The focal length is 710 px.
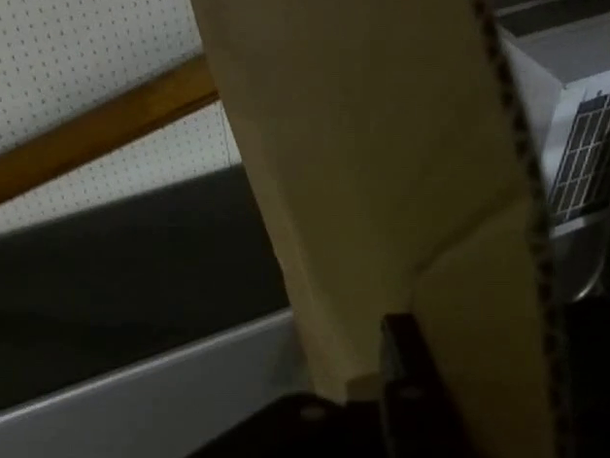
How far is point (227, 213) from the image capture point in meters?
1.495

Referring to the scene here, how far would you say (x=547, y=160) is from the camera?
1343 mm

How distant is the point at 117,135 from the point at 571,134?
829 millimetres

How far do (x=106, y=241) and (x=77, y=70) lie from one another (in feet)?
1.127

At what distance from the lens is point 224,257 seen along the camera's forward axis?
142.0 cm

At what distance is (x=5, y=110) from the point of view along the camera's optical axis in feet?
4.158

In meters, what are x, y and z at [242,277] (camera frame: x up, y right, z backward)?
(-0.096, -0.123, -1.389)

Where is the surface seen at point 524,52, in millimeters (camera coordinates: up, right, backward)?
(306, 382, -1269)

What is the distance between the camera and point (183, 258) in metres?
1.416

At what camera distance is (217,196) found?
152.3cm

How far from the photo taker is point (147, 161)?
1465mm

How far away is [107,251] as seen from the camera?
142.0 centimetres

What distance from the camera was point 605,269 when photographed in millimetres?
1460

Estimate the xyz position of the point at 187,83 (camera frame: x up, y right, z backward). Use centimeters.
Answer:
(26.7, -21.6, -132.6)

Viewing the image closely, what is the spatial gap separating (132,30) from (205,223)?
402 mm

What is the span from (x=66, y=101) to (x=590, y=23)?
0.952 metres

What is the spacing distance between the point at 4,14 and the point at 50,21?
0.234 feet
